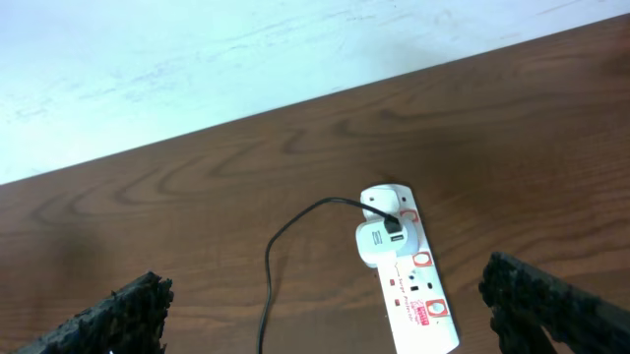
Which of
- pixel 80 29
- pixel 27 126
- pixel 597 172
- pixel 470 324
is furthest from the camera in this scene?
pixel 27 126

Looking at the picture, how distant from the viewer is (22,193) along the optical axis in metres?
0.670

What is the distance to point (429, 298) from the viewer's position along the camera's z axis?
34.8 cm

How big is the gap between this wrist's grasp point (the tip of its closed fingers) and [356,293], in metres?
0.325

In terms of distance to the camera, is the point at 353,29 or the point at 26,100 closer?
the point at 353,29

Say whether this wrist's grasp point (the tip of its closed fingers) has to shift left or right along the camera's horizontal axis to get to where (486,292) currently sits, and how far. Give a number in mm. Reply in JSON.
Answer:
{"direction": "right", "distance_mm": 51}

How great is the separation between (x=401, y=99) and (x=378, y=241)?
10.35 inches

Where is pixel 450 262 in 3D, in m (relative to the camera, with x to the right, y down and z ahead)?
(0.167, 0.105, 0.383)

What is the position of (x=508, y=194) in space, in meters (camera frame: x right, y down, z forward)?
(0.249, 0.024, 0.402)

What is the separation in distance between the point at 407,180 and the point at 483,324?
195 millimetres

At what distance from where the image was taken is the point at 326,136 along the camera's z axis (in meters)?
0.524

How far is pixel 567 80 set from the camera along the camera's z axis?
45.6cm

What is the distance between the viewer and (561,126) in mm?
426

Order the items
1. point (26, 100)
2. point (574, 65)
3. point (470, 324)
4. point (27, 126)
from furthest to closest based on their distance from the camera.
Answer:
1. point (27, 126)
2. point (26, 100)
3. point (574, 65)
4. point (470, 324)

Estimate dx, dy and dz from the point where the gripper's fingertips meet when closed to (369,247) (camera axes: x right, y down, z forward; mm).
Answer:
(65, 46, 264)

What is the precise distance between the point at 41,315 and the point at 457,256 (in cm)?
63.3

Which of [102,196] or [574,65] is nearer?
[574,65]

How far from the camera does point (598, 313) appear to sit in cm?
6.2

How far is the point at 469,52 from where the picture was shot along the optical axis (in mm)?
517

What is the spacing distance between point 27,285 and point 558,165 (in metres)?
0.841

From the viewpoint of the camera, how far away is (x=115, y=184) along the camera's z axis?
0.604 m

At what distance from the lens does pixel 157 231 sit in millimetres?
524

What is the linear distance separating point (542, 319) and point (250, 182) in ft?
1.557

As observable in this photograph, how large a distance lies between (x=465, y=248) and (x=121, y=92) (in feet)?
1.835

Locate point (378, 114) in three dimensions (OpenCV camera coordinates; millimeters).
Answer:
(107, -98, 516)

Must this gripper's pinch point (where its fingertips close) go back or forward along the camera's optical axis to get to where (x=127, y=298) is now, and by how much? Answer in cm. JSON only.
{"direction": "back", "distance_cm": 1.7}

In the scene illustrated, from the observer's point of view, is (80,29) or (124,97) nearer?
(80,29)
